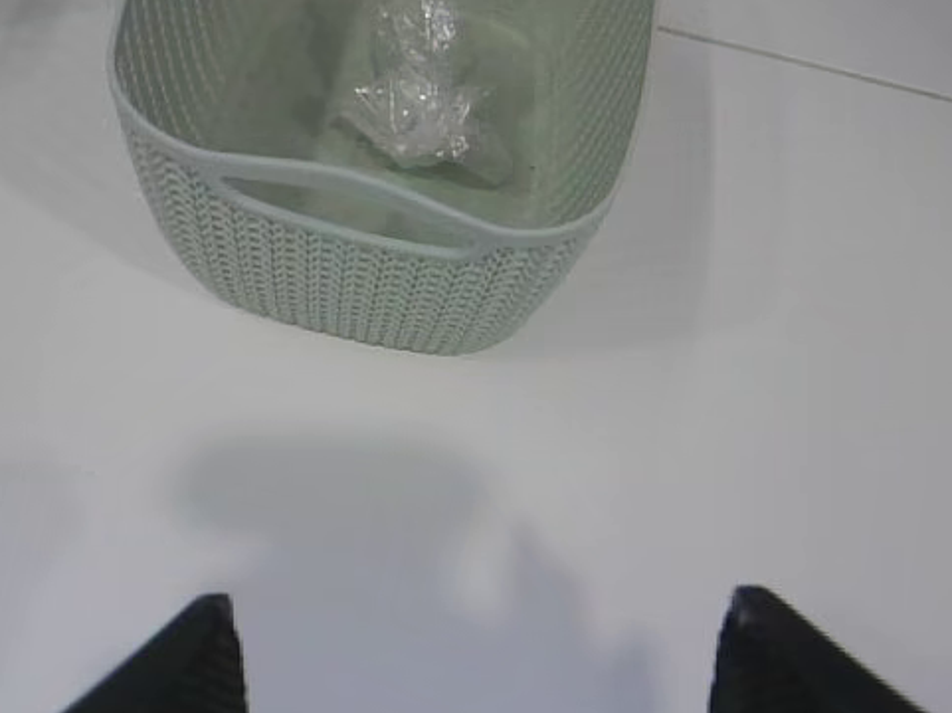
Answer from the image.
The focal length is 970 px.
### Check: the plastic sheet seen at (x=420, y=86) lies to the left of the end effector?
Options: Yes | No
Yes

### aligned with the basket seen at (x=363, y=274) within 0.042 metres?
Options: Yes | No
Yes

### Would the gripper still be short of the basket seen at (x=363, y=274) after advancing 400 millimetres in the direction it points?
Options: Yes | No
No

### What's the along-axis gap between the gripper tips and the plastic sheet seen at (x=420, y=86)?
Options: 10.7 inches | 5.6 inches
10.7 inches

